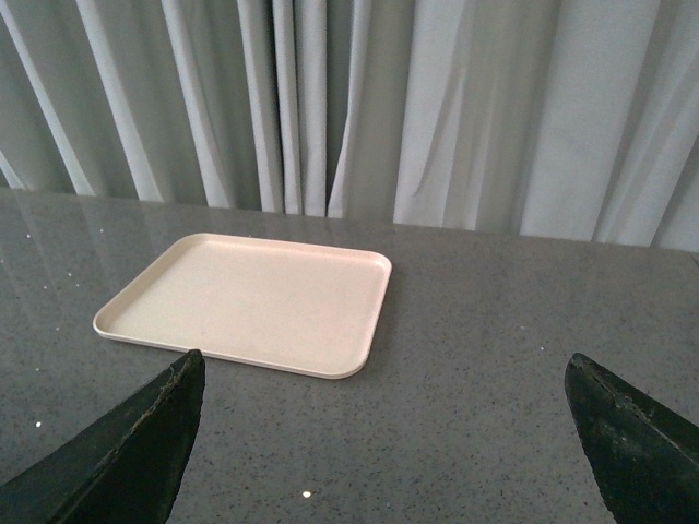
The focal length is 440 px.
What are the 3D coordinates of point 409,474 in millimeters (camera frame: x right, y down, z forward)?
(45, 159, 332)

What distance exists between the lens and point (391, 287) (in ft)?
1.801

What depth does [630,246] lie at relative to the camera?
635 mm

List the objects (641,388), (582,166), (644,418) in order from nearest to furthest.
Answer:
(644,418), (641,388), (582,166)

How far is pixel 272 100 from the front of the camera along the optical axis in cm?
64.1

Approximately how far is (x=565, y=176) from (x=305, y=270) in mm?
374

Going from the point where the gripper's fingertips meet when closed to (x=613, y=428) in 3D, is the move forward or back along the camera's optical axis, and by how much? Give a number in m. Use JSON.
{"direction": "back", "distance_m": 0.017}

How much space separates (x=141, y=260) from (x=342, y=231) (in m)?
0.295

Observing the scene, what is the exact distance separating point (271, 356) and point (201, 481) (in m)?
0.140

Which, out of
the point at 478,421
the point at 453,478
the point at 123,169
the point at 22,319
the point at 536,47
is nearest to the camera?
the point at 453,478

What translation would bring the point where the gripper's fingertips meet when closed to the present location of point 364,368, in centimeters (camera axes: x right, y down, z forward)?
(0.6, 7.7, 32.9)

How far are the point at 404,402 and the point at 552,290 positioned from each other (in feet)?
0.882

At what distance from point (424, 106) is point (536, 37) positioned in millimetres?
154

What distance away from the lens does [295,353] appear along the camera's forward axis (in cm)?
44.7

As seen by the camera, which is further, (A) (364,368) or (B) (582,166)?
(B) (582,166)

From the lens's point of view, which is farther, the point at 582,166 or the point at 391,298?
the point at 582,166

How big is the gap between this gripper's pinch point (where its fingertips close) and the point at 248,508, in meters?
0.271

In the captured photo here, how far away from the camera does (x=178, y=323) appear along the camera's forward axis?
489mm

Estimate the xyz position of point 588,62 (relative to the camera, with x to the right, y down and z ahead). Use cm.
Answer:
(27.7, -23.9, 50.2)

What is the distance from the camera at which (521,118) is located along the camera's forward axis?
584 millimetres

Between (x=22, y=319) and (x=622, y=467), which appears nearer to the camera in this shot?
(x=622, y=467)

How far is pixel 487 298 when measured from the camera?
529mm

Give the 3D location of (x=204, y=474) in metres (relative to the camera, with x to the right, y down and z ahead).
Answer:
(-0.112, 0.160, 0.333)

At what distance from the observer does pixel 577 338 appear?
46.4 centimetres

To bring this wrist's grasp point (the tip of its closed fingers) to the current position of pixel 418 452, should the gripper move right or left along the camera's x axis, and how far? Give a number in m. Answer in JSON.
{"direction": "right", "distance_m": 0.048}

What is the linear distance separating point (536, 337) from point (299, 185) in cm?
42.9

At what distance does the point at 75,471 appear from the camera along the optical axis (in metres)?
0.063
